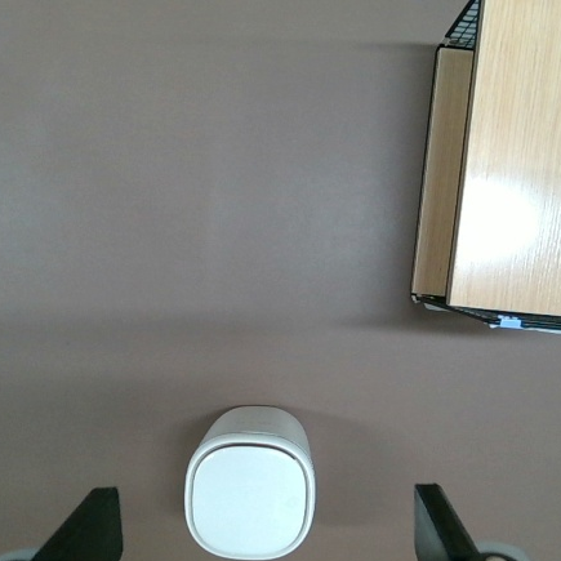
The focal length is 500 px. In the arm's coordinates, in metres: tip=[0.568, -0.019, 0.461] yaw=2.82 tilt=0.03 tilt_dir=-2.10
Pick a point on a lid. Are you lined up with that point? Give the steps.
Lid: pixel (248, 497)
Going straight down, the gripper lands at: (295, 317)
Gap right in the picture ≈ -0.050 m
Gap up in the picture ≈ -0.169 m
Picture right, in the arm's axes = (cos(yaw), sin(yaw)) = (cos(2.82), sin(2.82)) = (-0.949, 0.316)
Picture up, in the arm's axes = (-sin(yaw), cos(yaw)) = (-0.316, -0.949)
Move = gap right · picture right + gap up · picture up = -0.050 · (-0.949, 0.316) + (-0.169) · (-0.316, -0.949) = (0.101, 0.145) m
Goal = tip + move = (0.568, -0.019) + (0.101, 0.145) = (0.669, 0.126) m
Distance to move = √(0.101² + 0.145²) = 0.177 m
Lined up (within 0.02 m)? 0.177 ≥ 0.02, so no
